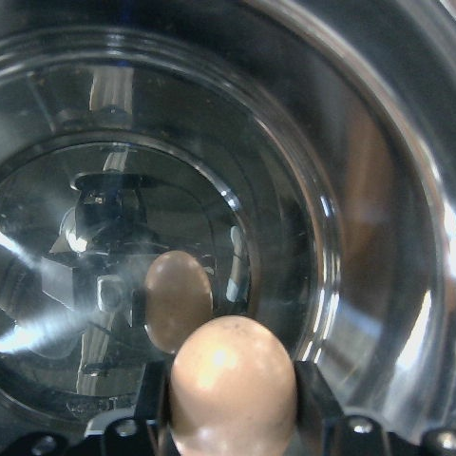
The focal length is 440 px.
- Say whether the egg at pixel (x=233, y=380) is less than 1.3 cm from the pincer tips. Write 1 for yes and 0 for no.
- 0
